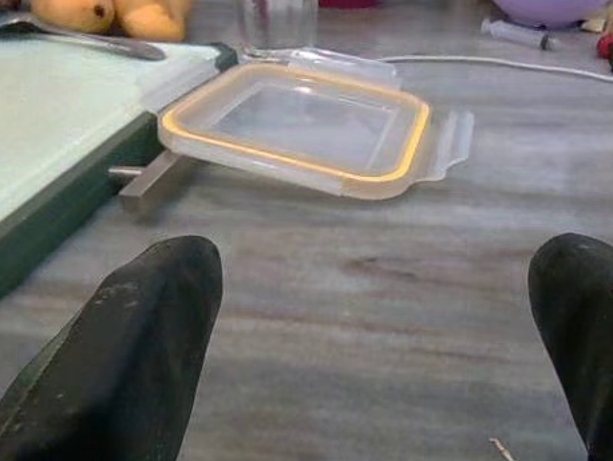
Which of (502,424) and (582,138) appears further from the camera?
(582,138)

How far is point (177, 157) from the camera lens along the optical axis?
0.273 meters

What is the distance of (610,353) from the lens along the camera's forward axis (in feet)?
0.238

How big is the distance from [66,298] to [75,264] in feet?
0.067

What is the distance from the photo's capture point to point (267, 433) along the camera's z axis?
6.32 inches

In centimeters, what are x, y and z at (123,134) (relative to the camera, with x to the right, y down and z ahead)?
(-9.3, -4.9, 28.7)

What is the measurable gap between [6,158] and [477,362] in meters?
0.232

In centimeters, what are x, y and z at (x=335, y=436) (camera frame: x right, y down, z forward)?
(0.8, 6.0, 15.9)

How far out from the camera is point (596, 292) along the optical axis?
77 millimetres

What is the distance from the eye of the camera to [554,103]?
36.0 centimetres

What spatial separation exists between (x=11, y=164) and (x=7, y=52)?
0.191m

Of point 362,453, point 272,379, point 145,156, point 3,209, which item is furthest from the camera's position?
point 145,156

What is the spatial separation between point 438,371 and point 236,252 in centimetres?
10.0

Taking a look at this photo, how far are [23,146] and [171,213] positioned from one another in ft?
0.280

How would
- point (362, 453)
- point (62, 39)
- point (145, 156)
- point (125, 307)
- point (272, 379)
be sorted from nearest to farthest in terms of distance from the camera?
point (125, 307) < point (362, 453) < point (272, 379) < point (145, 156) < point (62, 39)

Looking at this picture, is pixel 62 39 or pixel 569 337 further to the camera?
pixel 62 39

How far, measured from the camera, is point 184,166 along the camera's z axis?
0.920 ft

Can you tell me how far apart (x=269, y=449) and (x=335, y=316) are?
5.7cm

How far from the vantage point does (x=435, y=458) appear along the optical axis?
0.151 metres

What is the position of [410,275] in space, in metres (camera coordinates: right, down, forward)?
(0.042, 0.018, 0.216)

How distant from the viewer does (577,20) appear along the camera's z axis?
1.648 feet

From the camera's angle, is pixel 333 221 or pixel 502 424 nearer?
pixel 502 424

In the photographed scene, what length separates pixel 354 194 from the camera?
0.828ft
